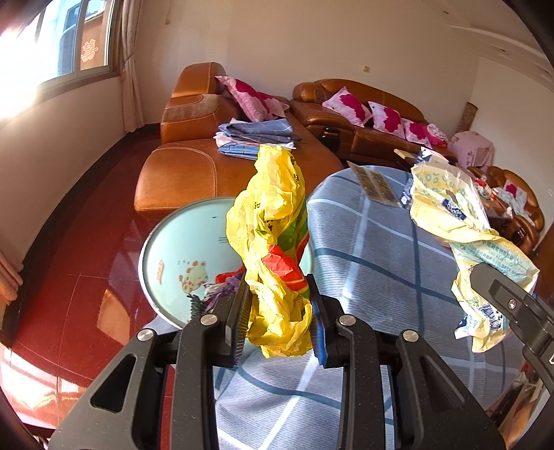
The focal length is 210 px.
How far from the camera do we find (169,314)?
18.3cm

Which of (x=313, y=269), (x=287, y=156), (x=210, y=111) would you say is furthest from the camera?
(x=210, y=111)

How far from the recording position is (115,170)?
149.2 centimetres

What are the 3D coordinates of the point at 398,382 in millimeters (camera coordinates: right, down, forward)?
(41, 52, 49)

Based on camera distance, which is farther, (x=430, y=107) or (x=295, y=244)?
(x=430, y=107)

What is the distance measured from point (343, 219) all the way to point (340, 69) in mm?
2762

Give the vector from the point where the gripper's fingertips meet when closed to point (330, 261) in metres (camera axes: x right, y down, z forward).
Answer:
(0.063, 0.005, 0.116)

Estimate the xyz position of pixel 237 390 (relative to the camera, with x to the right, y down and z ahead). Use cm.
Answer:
(-5.3, 21.5, 21.9)

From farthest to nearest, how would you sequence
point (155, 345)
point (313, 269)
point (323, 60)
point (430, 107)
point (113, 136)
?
1. point (430, 107)
2. point (323, 60)
3. point (113, 136)
4. point (313, 269)
5. point (155, 345)

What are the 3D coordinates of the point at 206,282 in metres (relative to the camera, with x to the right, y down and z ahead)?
(-0.146, 0.112, 0.413)

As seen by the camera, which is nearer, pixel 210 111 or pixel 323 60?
pixel 210 111

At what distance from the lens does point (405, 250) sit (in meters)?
0.288

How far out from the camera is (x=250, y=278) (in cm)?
10.0

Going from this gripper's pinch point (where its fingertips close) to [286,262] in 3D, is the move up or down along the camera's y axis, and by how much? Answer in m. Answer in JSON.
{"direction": "up", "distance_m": 0.019}

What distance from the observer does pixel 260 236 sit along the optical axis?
0.097 m

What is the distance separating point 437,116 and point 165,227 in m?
4.094

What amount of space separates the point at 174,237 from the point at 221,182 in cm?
57.1

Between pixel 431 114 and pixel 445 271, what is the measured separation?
12.165 feet

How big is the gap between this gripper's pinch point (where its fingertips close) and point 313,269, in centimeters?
12.7

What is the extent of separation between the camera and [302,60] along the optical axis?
6.480 ft

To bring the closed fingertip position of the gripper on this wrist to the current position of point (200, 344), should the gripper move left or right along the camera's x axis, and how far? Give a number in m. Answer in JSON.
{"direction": "left", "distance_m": 0.026}

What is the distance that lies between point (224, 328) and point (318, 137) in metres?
1.906

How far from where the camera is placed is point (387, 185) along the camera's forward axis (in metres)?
0.429

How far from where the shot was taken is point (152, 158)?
848 mm

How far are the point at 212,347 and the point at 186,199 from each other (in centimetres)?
80.3

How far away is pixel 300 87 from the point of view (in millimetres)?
2097

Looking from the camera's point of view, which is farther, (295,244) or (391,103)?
(391,103)
